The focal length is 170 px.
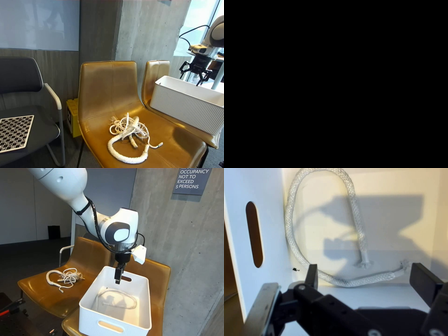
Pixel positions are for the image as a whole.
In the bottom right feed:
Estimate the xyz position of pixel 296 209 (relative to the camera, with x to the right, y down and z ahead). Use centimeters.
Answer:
(-8.1, -8.7, 34.9)

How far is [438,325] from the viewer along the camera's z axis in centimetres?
7.4

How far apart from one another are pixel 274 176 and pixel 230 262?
0.551 feet

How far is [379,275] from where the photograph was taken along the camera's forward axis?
14.31 inches

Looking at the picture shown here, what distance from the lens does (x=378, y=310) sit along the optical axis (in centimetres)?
9.4

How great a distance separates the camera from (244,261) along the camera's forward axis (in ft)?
0.745

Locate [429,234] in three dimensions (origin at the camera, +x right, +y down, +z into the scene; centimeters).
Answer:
(17.9, -3.5, 33.0)

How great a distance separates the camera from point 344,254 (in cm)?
36.2

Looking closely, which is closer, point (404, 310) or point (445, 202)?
point (404, 310)

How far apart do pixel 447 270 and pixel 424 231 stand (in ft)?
0.318

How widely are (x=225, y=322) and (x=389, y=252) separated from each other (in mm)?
355

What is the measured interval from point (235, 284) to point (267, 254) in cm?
8.0

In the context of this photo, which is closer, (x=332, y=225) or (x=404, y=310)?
(x=404, y=310)

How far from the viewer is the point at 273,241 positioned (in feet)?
1.009

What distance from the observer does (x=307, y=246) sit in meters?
0.368

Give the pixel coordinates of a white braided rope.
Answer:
[371,279]

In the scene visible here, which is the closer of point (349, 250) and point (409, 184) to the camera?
point (409, 184)

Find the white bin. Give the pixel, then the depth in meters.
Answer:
(237, 194), 0.215 meters

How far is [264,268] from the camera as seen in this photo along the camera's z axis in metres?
0.276
